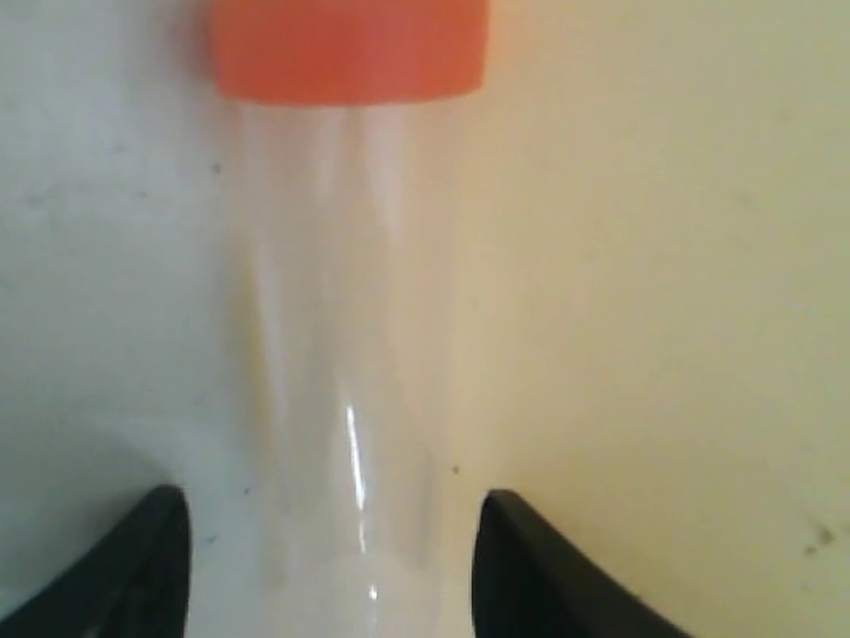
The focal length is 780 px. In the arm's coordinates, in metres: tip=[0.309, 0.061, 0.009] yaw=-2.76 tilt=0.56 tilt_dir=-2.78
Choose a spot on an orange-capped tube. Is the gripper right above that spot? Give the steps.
Orange-capped tube: pixel (345, 387)
Spot straight below the gripper: (304, 510)
Offset right in the picture ~ 0.006 m
Offset up in the picture ~ 0.021 m
Picture right, in the arm's axes = (cos(yaw), sin(yaw)) = (cos(-2.76), sin(-2.76)) = (-0.928, -0.372)
Picture up, in the arm's axes = (-sin(yaw), cos(yaw)) = (0.372, -0.928)
Move = offset right * picture right + offset up * picture up = 0.006 * (-0.928, -0.372) + 0.021 * (0.372, -0.928) = (0.002, -0.022) m
Target = tip + move = (0.309, 0.061) + (0.002, -0.022) = (0.311, 0.039) m
Length of the move = sqrt(0.002**2 + (-0.022)**2) = 0.022 m
Lined up (within 0.02 m)? 0.022 >= 0.02, so no
